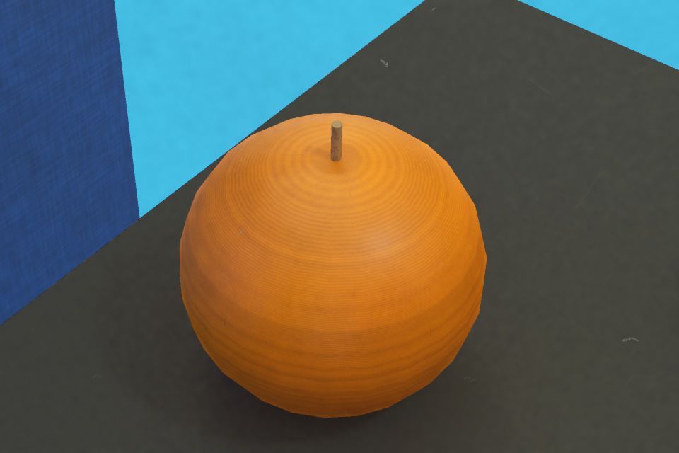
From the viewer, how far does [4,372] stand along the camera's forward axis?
1.099 feet

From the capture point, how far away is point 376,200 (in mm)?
286

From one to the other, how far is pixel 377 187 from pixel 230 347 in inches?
1.99

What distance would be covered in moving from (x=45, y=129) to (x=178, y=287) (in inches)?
12.44

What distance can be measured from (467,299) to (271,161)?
0.184 feet

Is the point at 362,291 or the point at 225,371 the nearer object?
the point at 362,291

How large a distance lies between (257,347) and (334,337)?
0.019 meters

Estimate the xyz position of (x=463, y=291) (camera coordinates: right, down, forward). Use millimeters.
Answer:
(29, 15, 296)

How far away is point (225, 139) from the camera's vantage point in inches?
62.01

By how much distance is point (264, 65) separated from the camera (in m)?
1.685

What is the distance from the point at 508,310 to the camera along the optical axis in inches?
13.99

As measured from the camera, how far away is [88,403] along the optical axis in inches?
12.93

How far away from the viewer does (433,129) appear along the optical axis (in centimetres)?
41.1

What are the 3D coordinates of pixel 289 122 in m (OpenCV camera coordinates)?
(-0.012, -0.026, 0.311)

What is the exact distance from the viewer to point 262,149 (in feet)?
0.984

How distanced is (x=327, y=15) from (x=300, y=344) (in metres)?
1.520

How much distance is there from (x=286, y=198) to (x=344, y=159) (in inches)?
0.68

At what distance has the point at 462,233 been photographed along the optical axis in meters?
0.296

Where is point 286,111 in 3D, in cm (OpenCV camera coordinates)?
(-1.7, -3.8, 41.5)

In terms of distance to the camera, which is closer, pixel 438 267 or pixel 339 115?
pixel 438 267
